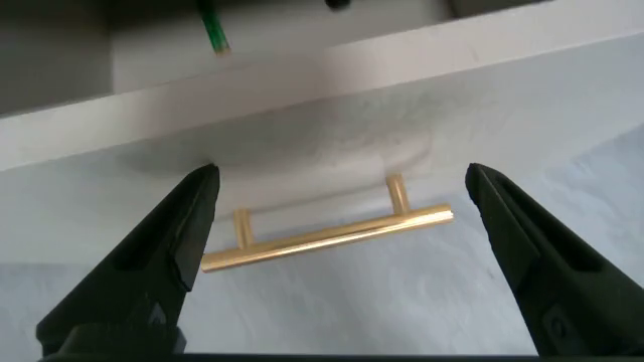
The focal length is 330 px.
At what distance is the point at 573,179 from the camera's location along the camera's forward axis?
0.582m

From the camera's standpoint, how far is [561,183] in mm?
582
